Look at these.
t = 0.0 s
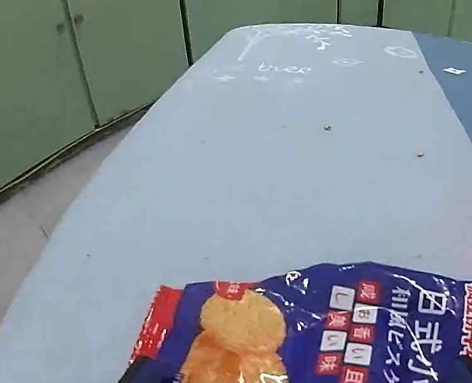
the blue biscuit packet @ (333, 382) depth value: 9.6 cm
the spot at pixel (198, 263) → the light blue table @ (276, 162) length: 7.9 cm
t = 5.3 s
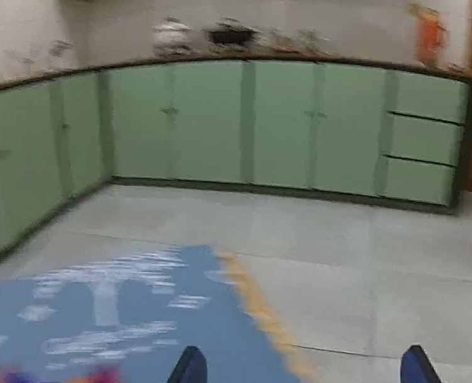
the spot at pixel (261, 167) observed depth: 212.8 cm
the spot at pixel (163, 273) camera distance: 46.1 cm
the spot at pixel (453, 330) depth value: 101.7 cm
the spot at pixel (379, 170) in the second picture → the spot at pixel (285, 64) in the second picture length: 74.2 cm
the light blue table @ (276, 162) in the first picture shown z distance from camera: 21.1 cm
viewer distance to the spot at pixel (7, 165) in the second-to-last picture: 114.6 cm
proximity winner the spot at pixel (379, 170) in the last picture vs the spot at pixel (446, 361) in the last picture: The spot at pixel (446, 361) in the last picture
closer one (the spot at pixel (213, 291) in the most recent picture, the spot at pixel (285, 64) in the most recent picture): The spot at pixel (213, 291) in the most recent picture
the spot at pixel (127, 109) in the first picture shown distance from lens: 139.7 cm
